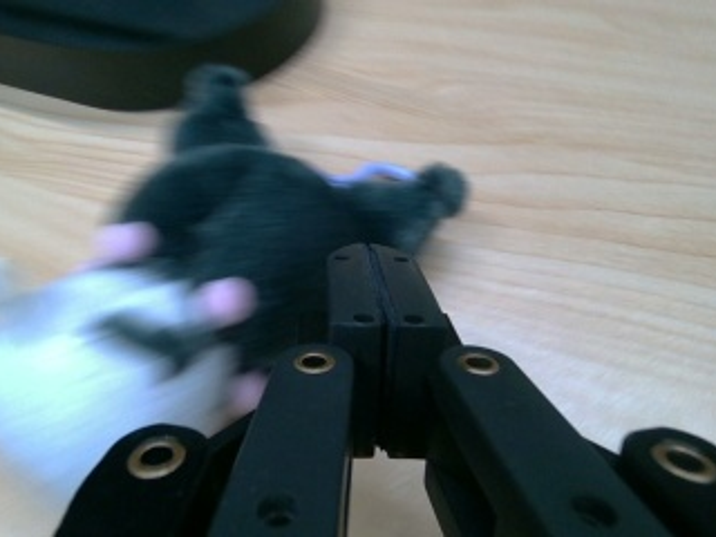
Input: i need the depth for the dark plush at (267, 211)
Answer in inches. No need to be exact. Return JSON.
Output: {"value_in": 4}
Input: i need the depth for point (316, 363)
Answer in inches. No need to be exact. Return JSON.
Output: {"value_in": 3}
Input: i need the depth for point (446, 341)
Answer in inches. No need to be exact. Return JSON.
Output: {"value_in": 3}
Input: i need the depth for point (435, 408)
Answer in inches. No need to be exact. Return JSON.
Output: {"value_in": 3}
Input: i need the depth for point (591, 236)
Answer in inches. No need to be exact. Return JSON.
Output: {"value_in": 6}
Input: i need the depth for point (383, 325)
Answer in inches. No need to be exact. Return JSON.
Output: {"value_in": 3}
